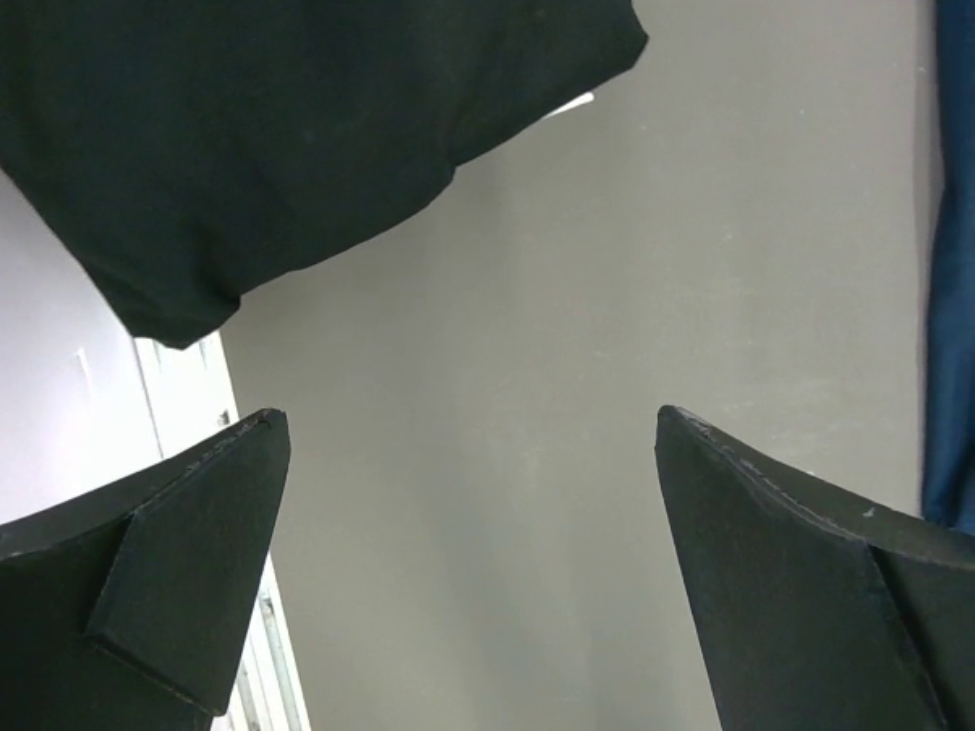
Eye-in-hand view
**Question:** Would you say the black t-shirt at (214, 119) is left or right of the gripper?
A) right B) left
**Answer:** B)

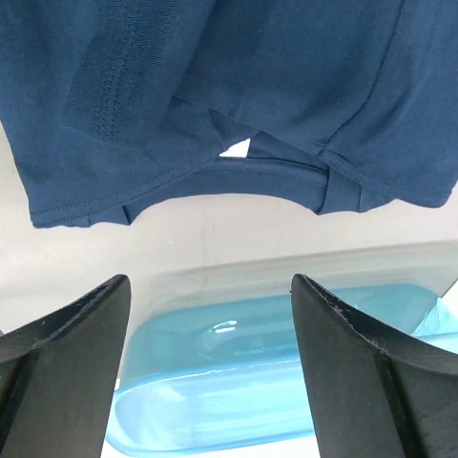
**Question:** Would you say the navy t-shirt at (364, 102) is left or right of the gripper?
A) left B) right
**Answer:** B)

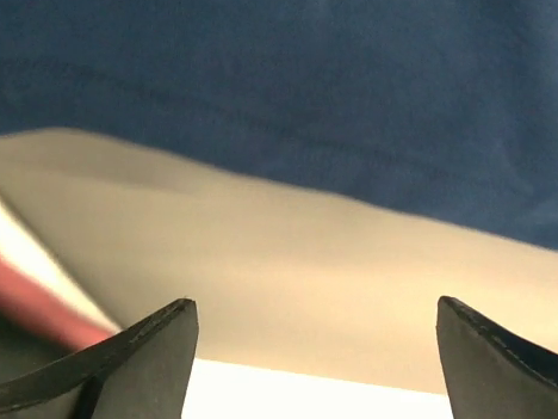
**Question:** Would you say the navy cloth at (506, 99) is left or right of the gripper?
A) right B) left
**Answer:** A)

